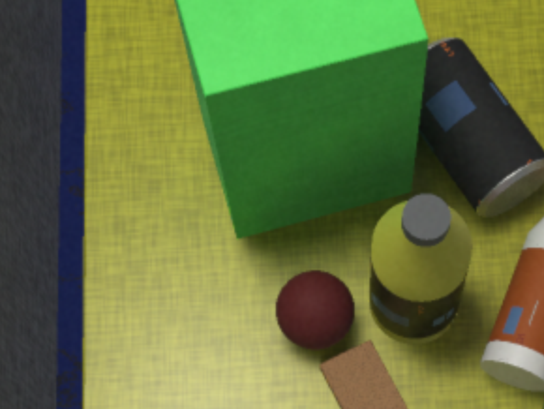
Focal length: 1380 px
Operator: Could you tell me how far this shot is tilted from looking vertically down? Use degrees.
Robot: 22
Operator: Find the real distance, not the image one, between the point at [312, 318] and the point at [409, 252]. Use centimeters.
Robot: 11.4
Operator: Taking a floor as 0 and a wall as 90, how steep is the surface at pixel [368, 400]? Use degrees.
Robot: 0
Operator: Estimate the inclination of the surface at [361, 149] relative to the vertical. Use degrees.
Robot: 0
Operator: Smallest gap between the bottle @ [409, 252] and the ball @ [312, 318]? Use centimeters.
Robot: 1.2
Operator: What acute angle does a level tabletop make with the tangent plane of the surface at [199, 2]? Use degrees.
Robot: 0
